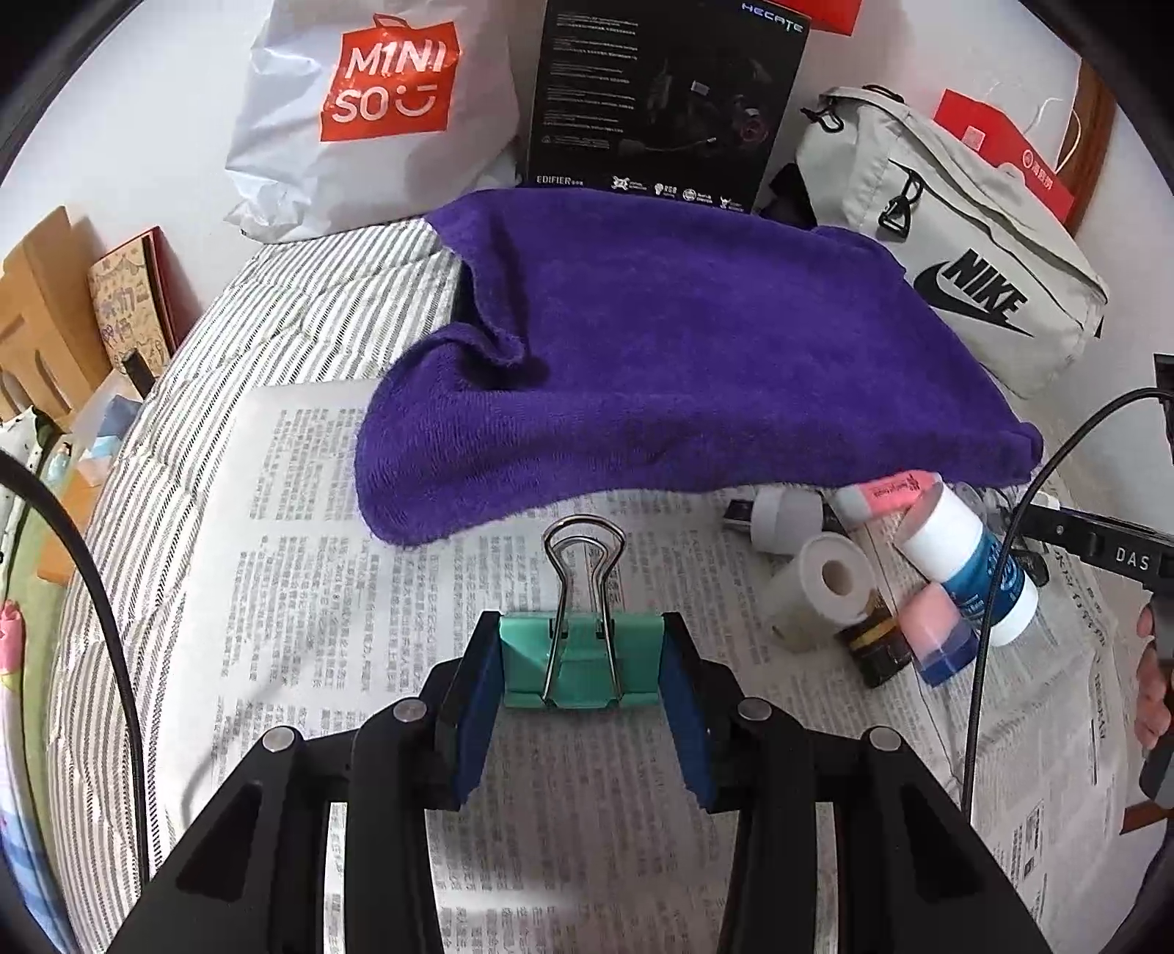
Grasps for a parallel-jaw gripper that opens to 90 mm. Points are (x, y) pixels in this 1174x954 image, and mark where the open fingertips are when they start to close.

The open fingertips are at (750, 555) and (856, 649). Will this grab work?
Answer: Yes

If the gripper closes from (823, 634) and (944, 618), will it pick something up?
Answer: No

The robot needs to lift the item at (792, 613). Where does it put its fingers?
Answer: [[761, 543], [845, 669]]

